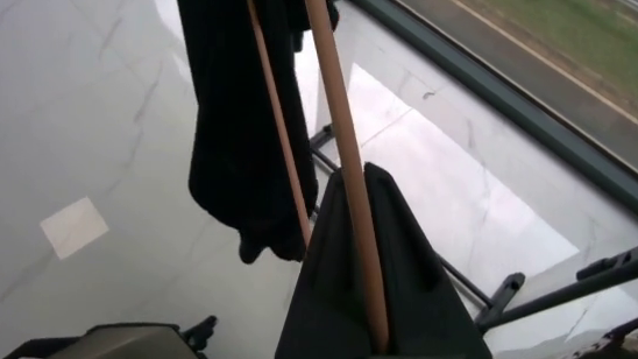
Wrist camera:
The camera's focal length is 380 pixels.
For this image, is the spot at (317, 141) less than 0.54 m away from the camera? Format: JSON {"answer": false}
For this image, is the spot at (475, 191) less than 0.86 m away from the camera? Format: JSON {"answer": false}
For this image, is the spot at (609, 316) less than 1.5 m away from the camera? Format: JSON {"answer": true}
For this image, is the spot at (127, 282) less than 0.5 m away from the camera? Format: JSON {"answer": false}
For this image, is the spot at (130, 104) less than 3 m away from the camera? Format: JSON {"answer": true}
